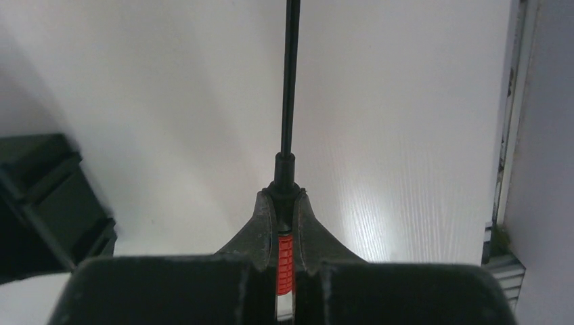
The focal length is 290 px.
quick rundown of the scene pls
A black gripper is at the bottom, with a long thin dark-shafted tool between its fingers, running up over a pale, white surface. A dark boxy object sits on the left. Past the surface's right edge there's a narrow strip and a greyish area.

What depth does the camera see the point at pixel (504,135) at? (in cm)
32.6

Is the surface at (55,233) more than 10 cm from where the picture was taken?
yes

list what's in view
Black gripper fingers, a tool with a long dark shaft and a red ridged part, a dark boxy object, a pale work surface, and a narrow strip and grey area on the right.

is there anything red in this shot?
Yes, there's a red ridged part down by the gripper fingers.

Ranking the surface at (527,202) and the surface at (336,132) by distance from the camera, which comes out farther?
surface at (527,202)

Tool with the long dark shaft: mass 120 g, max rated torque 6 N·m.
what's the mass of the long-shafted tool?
120 g

